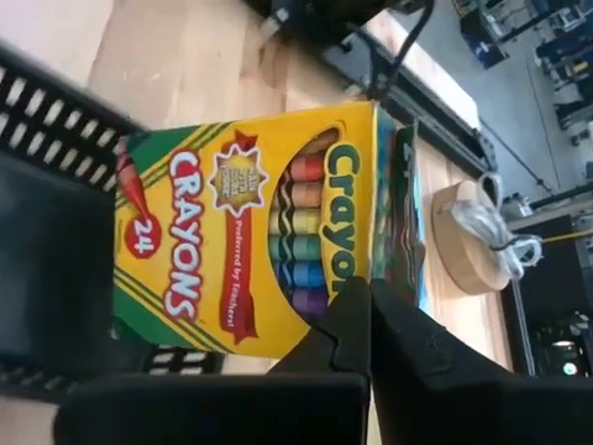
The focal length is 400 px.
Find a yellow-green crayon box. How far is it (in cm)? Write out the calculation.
Position in the image: (245, 204)
Endpoints: (238, 352), (259, 118)
Span in pixels = √((259 − 238)² + (352 − 118)²) = 235 px
True span ≈ 7.7 cm
Depth = focal length × true span ÷ span in pixels = 400 × 7.7 ÷ 235 = 13.1 cm
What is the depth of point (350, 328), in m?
0.075
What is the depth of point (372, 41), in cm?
44.1
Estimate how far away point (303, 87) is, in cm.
36.5
